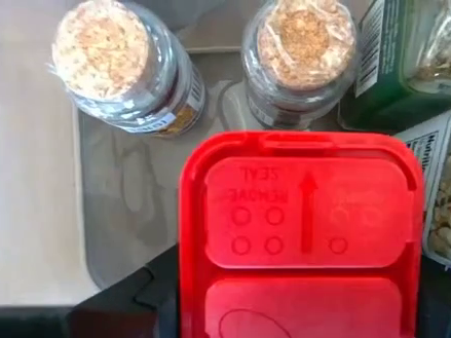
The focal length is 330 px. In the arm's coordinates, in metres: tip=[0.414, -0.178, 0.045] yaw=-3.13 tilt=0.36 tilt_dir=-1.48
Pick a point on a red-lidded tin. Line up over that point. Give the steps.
Red-lidded tin: pixel (300, 236)
Spot straight below the gripper: (288, 239)
Offset right in the image ≈ -0.001 m
Offset up in the image ≈ 0.008 m
Image right, in the arm's axes = (cos(yaw), sin(yaw)) = (cos(-3.13), sin(-3.13)) = (-1.000, -0.012)
Image up, in the arm's axes = (-sin(yaw), cos(yaw)) = (0.012, -1.000)
Move = offset right × image right + offset up × image up = -0.001 × (-1.000, -0.012) + 0.008 × (0.012, -1.000) = (0.001, -0.008) m
Goal = tip + move = (0.414, -0.178) + (0.001, -0.008) = (0.415, -0.186) m
Distance to move = √(0.001² + (-0.008)²) = 0.008 m
Lined up before the move (within 0.02 m)? 0.008 < 0.02, so yes
